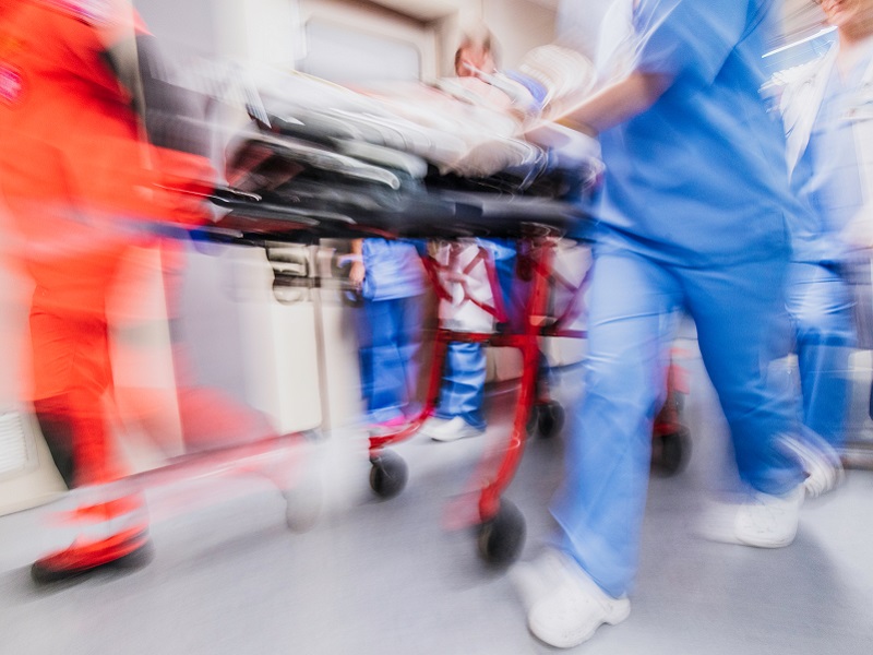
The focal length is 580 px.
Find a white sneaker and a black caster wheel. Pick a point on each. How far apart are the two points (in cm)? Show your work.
White sneaker: pixel (756, 521), depth ≈ 163.5 cm
Black caster wheel: pixel (502, 536), depth ≈ 154.5 cm
Gap in the image plane ≈ 72.9 cm
Depth gap = 163.5 − 154.5 = 9.0 cm
Distance = √(gap in the image plane² + depth gap²) = √(72.9² + 9.0²) = 73.5 cm
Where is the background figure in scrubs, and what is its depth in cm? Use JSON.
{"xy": [463, 354], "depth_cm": 283.7}
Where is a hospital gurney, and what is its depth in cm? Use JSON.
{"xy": [431, 205], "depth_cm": 130.8}
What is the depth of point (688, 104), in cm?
115.3
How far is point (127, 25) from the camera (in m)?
1.331
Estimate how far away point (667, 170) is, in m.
1.199
